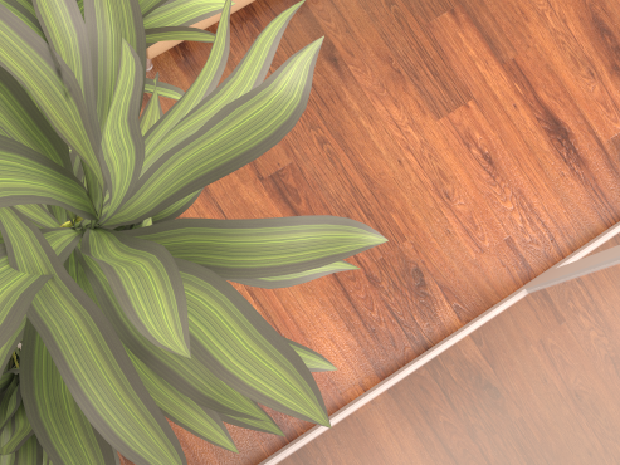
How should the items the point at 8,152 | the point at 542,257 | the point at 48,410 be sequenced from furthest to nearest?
the point at 542,257 → the point at 48,410 → the point at 8,152

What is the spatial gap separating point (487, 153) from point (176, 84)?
33.7 inches

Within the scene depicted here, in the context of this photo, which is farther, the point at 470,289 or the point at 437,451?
the point at 470,289

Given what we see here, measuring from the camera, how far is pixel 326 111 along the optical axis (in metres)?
2.98

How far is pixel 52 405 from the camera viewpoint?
108cm

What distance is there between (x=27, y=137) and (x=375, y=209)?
1929 millimetres

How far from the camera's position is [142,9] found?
1631mm

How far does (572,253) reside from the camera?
117 inches

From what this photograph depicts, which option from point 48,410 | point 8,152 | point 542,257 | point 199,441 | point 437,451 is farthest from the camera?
point 542,257

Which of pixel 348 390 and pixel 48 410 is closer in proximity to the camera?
pixel 48 410

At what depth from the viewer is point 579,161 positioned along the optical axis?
306cm

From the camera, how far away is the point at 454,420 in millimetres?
1659

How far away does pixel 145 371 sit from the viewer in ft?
3.62

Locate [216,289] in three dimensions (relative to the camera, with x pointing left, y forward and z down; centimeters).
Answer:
(8, 98, 5)

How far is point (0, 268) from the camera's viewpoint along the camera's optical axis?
102 centimetres

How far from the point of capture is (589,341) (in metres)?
1.59

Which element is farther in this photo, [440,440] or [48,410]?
[440,440]

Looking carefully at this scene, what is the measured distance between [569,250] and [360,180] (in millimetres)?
606

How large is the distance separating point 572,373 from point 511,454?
256 mm

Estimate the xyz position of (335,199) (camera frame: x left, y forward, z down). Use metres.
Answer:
(-0.07, 2.95, -0.09)

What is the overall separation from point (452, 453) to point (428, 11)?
1.87m

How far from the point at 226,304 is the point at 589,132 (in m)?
2.30

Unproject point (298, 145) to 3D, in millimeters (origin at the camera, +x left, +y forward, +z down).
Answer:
(29, 2960, -231)
